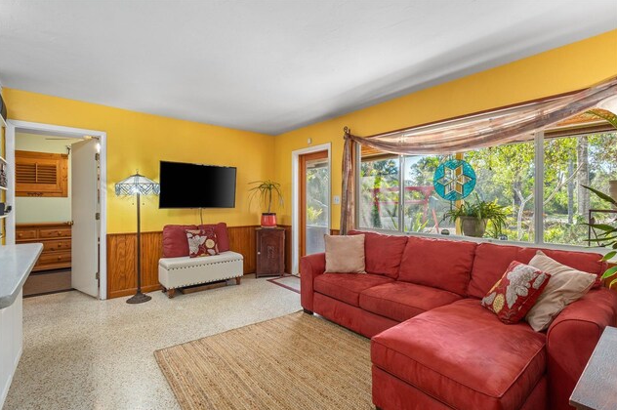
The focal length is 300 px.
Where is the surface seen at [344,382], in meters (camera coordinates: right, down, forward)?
(0.25, 1.22, 2.08)

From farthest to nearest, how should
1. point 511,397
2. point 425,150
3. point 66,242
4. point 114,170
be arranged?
point 66,242 > point 114,170 > point 425,150 > point 511,397

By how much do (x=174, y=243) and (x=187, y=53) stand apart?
8.64 ft

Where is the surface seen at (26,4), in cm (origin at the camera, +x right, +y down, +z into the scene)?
(-179, -128, 191)

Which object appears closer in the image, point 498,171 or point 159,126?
point 498,171

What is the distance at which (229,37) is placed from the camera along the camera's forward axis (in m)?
2.29

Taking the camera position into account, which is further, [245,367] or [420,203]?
[420,203]

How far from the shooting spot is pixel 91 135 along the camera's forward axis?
381cm

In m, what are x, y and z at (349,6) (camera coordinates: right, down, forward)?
(0.26, -1.28, 1.94)

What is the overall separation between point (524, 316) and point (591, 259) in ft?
2.17

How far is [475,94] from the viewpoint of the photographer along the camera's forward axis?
289 centimetres

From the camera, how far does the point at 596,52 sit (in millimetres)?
2263

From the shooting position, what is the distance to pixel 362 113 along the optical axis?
397cm

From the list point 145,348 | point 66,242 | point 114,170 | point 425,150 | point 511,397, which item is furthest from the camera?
point 66,242

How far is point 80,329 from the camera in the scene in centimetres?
294

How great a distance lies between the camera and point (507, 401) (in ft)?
4.29

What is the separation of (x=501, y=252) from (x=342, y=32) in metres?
2.13

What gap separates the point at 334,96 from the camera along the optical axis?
140 inches

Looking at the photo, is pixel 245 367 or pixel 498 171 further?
pixel 498 171

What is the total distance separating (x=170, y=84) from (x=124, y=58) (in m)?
0.60

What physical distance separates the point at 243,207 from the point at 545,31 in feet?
14.4

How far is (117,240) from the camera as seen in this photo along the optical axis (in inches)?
157

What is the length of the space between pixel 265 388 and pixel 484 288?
1838 millimetres
